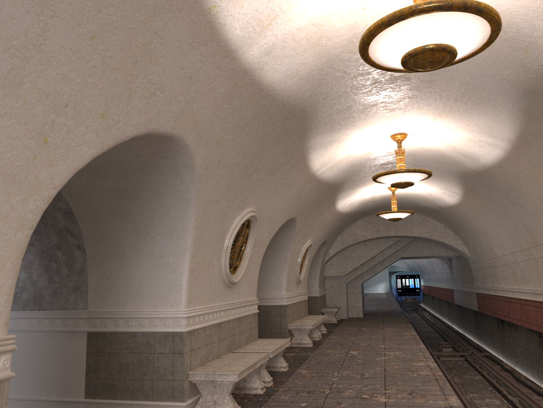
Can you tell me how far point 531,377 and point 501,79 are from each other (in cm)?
902

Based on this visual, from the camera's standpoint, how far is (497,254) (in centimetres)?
1299

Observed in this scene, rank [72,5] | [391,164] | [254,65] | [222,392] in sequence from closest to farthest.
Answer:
1. [72,5]
2. [254,65]
3. [222,392]
4. [391,164]

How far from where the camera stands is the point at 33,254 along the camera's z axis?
6.02 meters

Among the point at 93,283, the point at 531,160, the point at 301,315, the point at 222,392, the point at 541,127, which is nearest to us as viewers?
the point at 222,392

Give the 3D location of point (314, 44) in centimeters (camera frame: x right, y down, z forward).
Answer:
(42, -157, 464)

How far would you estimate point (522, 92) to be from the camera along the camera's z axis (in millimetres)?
5681

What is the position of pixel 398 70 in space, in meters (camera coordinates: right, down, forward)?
(1.06, -1.11, 3.92)

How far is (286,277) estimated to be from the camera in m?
11.4

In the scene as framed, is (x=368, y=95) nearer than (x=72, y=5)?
No

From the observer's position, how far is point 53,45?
8.76 feet

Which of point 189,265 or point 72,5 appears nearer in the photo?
point 72,5

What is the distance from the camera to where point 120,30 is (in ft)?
9.84

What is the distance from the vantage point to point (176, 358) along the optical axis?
5.46 m

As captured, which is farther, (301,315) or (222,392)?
(301,315)

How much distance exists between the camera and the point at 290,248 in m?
11.2

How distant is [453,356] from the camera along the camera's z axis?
16100 millimetres

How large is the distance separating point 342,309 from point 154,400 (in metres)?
14.2

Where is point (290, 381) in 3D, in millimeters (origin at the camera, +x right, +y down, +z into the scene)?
(290, 2735, 7250)

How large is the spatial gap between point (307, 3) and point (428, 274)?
1284 inches

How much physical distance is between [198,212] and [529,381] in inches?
402

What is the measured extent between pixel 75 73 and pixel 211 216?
318 centimetres

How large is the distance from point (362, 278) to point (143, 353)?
15176 mm
